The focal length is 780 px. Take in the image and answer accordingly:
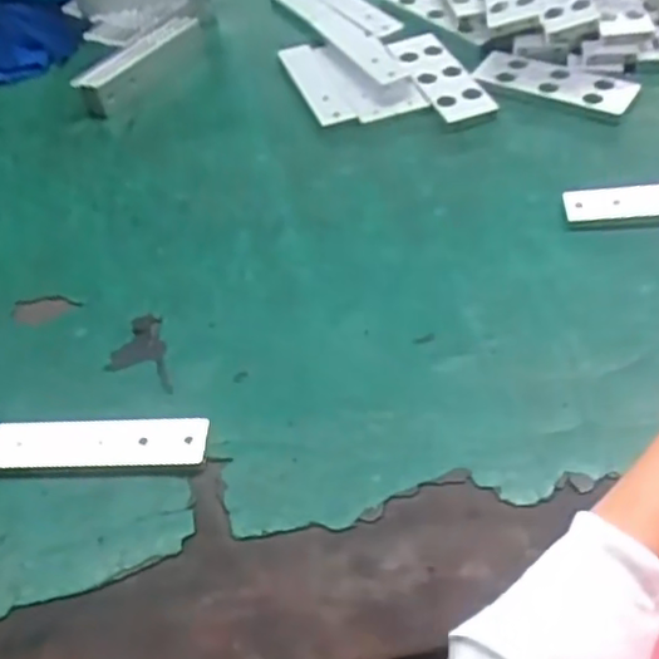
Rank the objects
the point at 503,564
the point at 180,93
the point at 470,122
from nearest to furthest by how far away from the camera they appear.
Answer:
the point at 503,564, the point at 470,122, the point at 180,93

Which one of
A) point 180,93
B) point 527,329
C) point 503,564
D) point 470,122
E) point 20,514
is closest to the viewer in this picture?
point 503,564

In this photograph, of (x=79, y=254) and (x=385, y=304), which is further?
(x=79, y=254)

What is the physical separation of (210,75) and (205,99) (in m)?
0.059

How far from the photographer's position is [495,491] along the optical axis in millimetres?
513

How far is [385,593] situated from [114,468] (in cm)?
20.9

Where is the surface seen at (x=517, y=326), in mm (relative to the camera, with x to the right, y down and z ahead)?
(148, -2, 607)

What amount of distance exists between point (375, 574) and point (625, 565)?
224mm

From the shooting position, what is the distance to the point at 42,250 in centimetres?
70.4

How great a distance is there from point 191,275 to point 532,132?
35.3 centimetres

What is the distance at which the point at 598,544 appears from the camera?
28.8 cm

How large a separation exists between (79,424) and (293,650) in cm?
22.9

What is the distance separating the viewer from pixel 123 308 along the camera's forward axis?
25.60 inches

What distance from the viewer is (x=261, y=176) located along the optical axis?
2.467 feet

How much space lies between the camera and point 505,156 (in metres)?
0.736

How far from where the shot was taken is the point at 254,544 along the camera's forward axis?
1.647ft

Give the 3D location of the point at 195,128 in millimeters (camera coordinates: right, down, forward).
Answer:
(-131, -196, 791)

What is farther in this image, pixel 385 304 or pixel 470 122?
pixel 470 122

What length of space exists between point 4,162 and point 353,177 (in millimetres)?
350

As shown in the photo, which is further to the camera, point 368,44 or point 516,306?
point 368,44

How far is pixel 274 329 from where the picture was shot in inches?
24.65

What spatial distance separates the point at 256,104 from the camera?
82.6 cm

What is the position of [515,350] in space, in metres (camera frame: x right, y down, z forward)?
(0.143, 0.017, 0.592)
